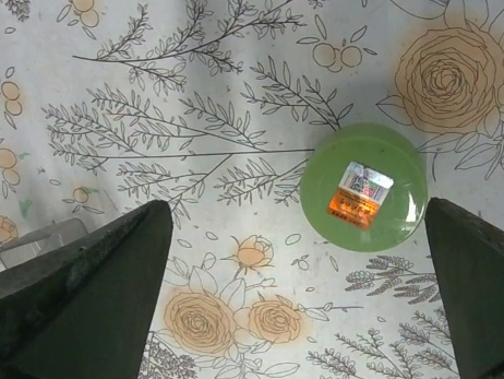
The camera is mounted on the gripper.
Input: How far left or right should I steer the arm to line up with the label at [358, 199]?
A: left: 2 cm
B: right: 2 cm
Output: B: right: 2 cm
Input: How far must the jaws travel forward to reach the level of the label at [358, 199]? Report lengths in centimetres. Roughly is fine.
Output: 2 cm
